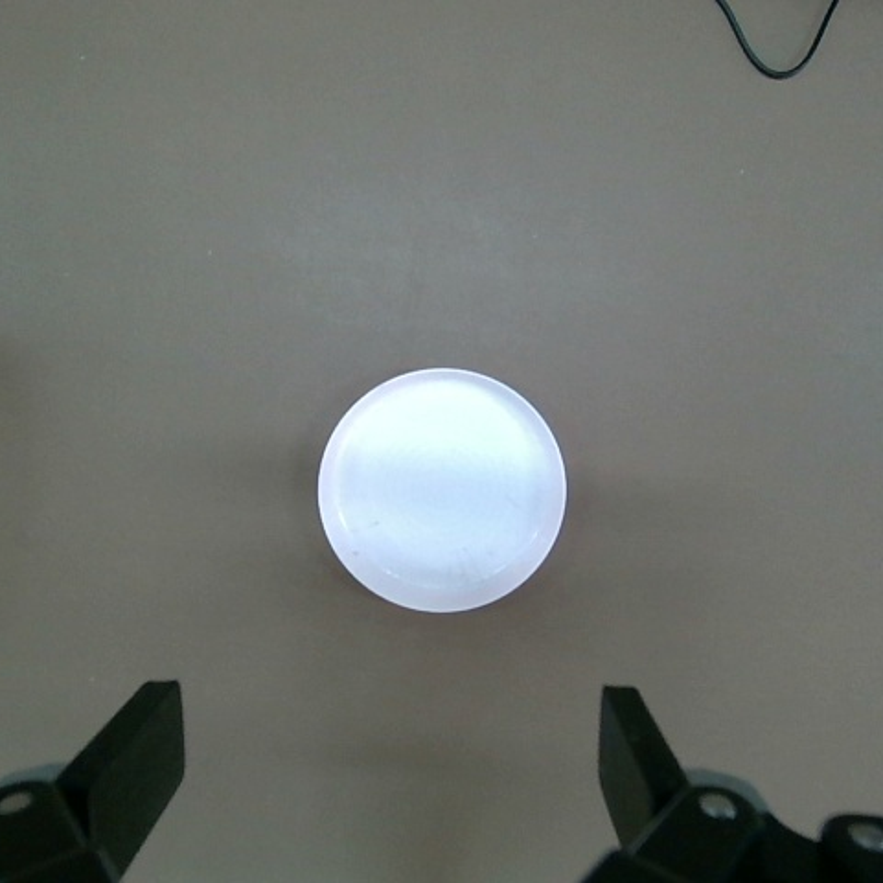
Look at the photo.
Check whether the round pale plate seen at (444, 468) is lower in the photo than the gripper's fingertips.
No.
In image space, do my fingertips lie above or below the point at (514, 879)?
The fingertips appear above the point at (514, 879) in the picture.
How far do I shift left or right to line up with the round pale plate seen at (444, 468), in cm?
Looks like 1.3 cm to the right.
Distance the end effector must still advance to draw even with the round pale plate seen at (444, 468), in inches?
Estimated 15.2 in.
